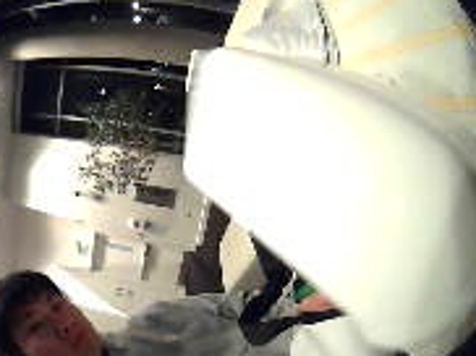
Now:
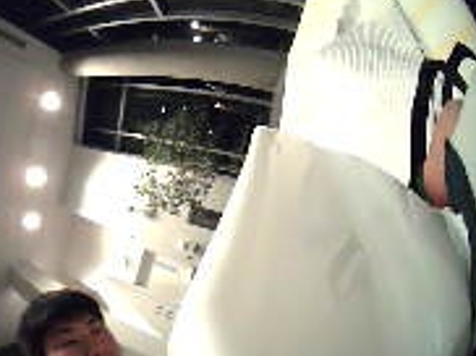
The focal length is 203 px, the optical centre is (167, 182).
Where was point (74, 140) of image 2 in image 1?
[12, 127]
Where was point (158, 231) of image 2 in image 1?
[107, 213]
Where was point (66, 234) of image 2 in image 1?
[14, 228]
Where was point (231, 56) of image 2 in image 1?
[169, 36]
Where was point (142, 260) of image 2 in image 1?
[94, 244]
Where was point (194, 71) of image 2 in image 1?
[133, 52]
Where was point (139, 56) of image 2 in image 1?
[78, 37]
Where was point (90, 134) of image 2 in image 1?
[28, 120]
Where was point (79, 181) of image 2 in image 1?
[22, 171]
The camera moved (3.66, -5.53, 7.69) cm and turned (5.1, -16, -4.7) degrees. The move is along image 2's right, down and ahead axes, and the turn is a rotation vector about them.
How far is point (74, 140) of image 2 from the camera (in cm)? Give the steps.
Same point in image 1: (12, 127)
Lens distortion: too large to triangulate
Depth ~ 441.4 cm
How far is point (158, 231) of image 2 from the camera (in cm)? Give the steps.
Same point in image 1: (107, 213)
Lens distortion: small
Without the rotation = (107, 213) rotated by (-5.1, 16, 4.7) degrees = (162, 227)
Parallax in x = 162 - 158 = 4 px, too small to triangulate
Depth ~ 339.8 cm
